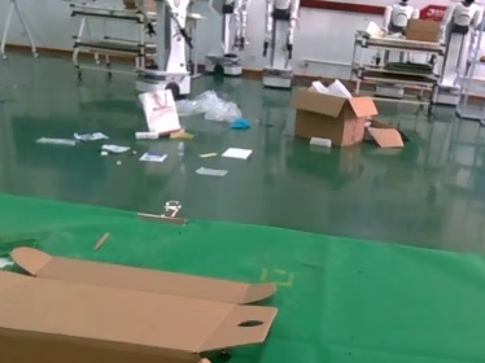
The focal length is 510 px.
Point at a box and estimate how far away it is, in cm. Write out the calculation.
Pixel: (333, 117)
Edge pixels: (296, 114), (364, 123)
Apparent size = √((364 − 296)² + (123 − 114)²) = 69 px
Actual size ≈ 57.1 cm
Depth = focal length × actual size / apparent size = 510 × 57.1 / 69 = 422.0 cm
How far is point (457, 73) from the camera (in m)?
5.510
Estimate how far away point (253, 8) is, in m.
5.787
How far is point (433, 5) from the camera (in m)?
5.429
